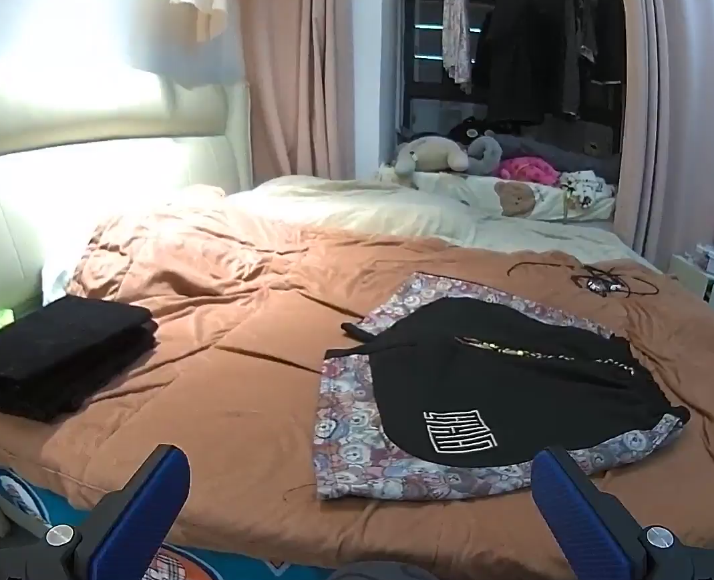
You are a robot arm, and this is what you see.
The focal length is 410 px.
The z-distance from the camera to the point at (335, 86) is 1.740 m.
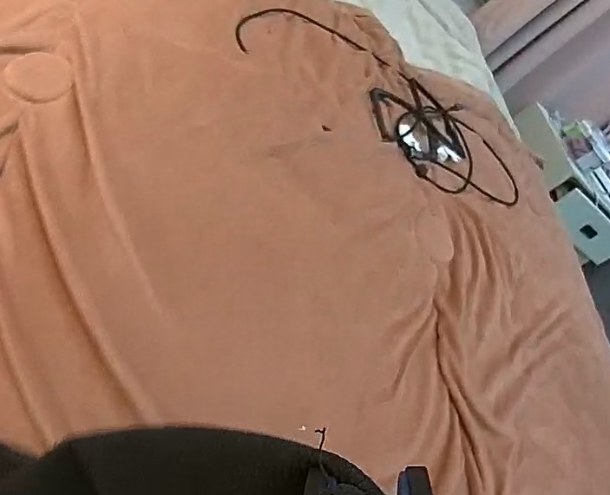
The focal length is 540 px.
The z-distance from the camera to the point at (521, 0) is 1.301 m.
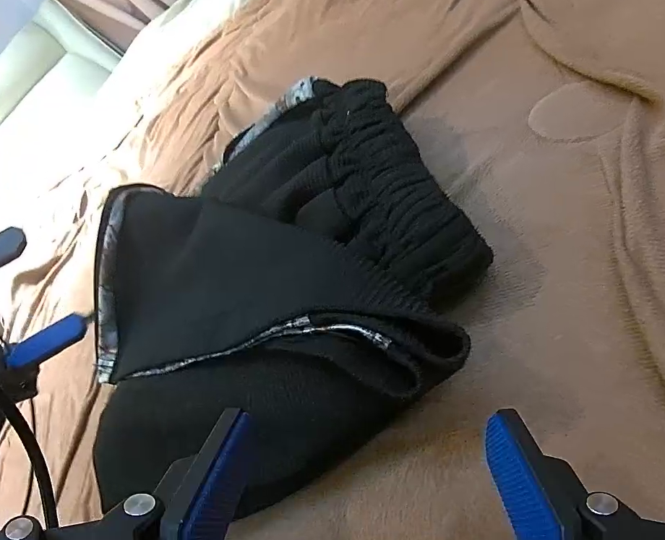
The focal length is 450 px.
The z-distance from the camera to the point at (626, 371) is 0.120 m.
